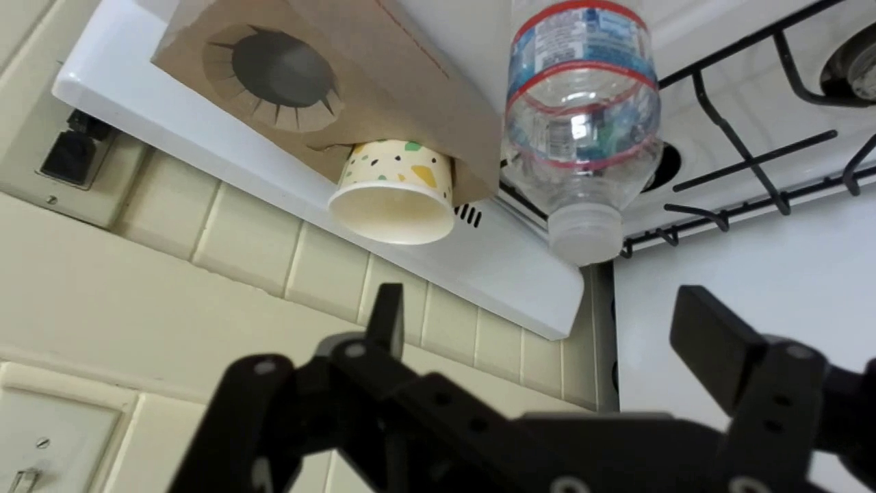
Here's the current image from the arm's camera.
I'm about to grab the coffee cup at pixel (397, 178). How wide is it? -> Approximately 78 mm.
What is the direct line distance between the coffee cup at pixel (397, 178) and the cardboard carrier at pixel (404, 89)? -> Approximately 55 mm.
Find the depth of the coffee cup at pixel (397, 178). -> Approximately 323 mm.
